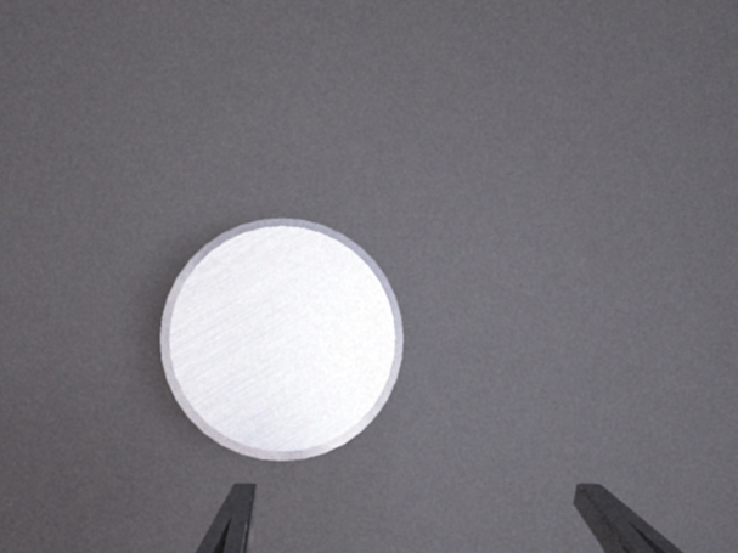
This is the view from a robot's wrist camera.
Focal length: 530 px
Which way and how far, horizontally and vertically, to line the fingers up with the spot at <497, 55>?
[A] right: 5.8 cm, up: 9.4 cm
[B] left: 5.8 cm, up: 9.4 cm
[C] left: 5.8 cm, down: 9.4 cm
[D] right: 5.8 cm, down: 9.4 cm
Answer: A
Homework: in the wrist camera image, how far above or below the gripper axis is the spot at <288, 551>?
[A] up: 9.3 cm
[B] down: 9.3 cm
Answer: B
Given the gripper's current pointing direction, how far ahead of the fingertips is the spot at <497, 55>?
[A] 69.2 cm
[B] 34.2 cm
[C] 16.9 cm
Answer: C
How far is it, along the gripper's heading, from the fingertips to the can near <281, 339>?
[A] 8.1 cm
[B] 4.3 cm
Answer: A
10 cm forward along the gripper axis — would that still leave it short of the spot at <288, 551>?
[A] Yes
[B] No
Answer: B
